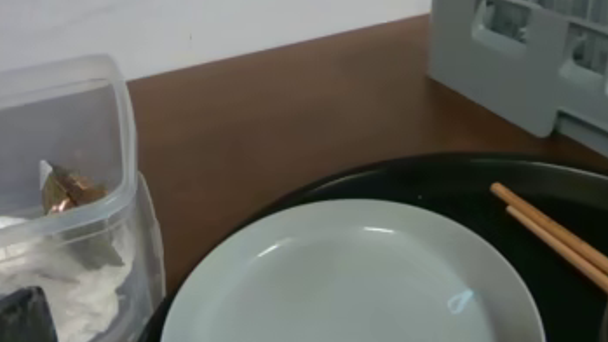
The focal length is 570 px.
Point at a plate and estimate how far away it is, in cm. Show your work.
Position in the image: (352, 320)
Endpoints: (169, 313), (537, 313)
Apparent span = 537 - 169 = 368 px
Actual span ≈ 18.6 cm
Depth = focal length × actual span / apparent span = 570 × 18.6 / 368 = 28.8 cm
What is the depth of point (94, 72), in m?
0.38
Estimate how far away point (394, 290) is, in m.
0.32
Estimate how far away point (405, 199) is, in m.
0.39
